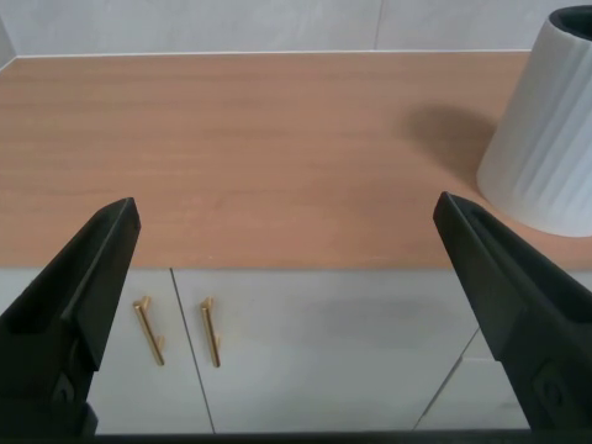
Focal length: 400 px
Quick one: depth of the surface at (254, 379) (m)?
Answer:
approximately 0.677 m
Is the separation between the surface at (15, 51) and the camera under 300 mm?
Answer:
no
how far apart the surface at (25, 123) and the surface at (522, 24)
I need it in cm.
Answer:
approximately 98.8 cm
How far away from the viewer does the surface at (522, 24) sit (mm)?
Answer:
approximately 881 mm
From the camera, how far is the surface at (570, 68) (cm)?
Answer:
approximately 39.0 cm
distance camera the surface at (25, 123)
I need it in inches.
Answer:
approximately 24.4 in
